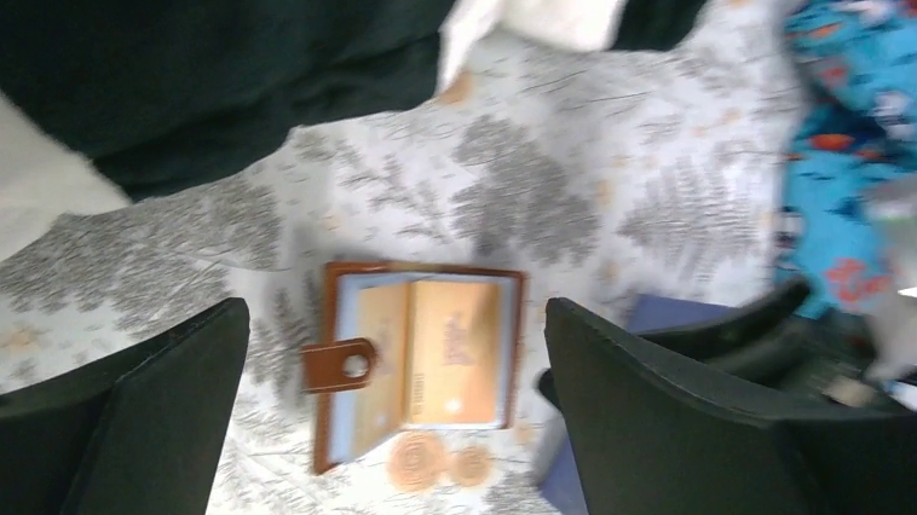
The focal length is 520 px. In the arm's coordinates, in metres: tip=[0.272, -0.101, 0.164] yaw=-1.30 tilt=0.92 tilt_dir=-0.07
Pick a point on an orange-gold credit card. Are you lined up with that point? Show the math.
Orange-gold credit card: at (455, 306)
Going straight down, the gripper lands at: (289, 263)
Gap right in the image ≈ 0.095 m
Gap up in the image ≈ -0.026 m
Image right, in the arm's axes = (cos(yaw), sin(yaw)) = (cos(-1.30), sin(-1.30)) = (0.267, -0.964)
Image up, in the arm's axes = (-sin(yaw), cos(yaw)) = (0.964, 0.267)
Move = gap right · image right + gap up · image up = 0.095 · (0.267, -0.964) + (-0.026) · (0.964, 0.267) = (0.000, -0.099) m
Goal = tip + move = (0.272, -0.101) + (0.000, -0.099) = (0.272, -0.200) m
Length of the move = √(0.000² + (-0.099)²) = 0.099 m
Lined up (within 0.02 m)? 0.099 ≥ 0.02, so no
